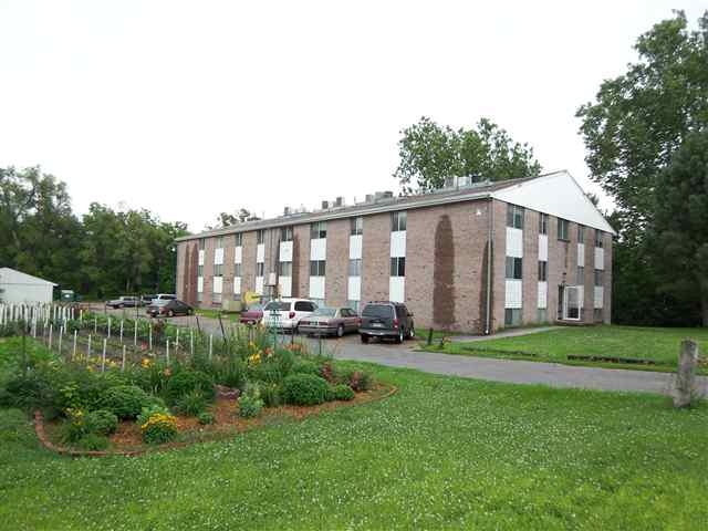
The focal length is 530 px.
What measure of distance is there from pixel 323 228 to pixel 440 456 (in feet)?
100

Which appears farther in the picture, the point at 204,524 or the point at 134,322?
the point at 134,322

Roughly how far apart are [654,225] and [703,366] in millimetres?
22817

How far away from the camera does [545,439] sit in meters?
6.30

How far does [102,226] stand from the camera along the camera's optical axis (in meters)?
69.1

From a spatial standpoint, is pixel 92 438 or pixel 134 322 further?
pixel 134 322

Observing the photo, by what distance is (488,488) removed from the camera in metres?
4.57

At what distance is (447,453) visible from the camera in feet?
18.5

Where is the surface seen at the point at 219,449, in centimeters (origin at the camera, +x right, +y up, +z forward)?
(-148, -203, 579)

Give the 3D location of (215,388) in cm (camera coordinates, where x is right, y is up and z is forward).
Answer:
(-220, -195, 832)

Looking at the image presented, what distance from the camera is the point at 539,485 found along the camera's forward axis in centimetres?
468

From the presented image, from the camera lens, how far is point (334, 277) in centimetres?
3409

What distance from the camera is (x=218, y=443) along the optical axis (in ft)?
20.0

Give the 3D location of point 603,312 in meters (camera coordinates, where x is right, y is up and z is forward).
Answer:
(17.68, -3.33, 37.22)

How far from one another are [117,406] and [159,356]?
415 centimetres

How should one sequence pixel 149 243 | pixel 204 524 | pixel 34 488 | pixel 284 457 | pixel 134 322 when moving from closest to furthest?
pixel 204 524 → pixel 34 488 → pixel 284 457 → pixel 134 322 → pixel 149 243

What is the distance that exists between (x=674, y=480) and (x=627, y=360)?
12.1m

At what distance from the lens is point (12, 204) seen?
225 ft

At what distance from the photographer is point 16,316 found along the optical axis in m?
20.4

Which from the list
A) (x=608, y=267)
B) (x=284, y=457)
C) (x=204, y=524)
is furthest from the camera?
(x=608, y=267)

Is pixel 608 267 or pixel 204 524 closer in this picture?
pixel 204 524

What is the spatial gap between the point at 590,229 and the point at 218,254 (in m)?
30.6

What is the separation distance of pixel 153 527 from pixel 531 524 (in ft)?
9.23
